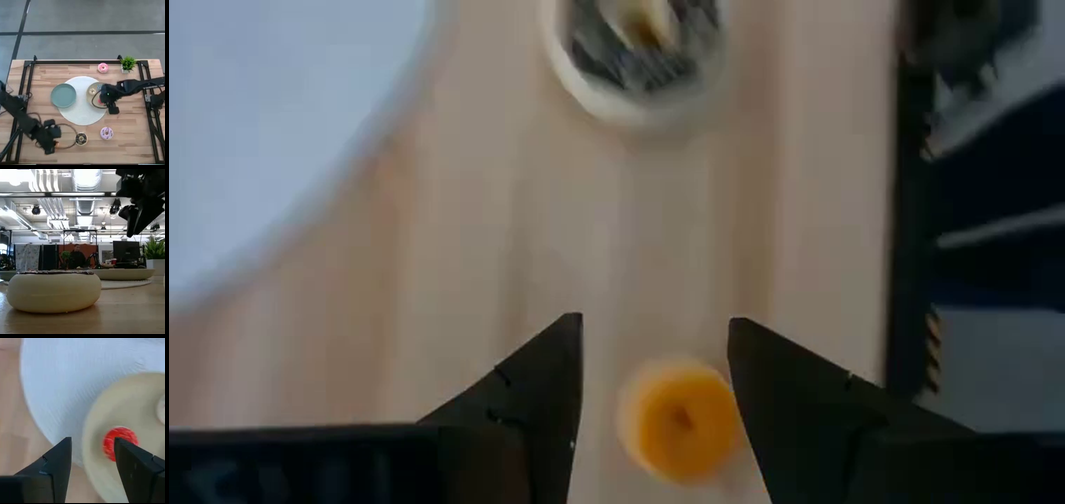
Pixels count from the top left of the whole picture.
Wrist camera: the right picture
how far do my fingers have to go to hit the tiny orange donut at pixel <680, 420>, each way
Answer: right by 15 millimetres, down by 76 millimetres, forward by 61 millimetres
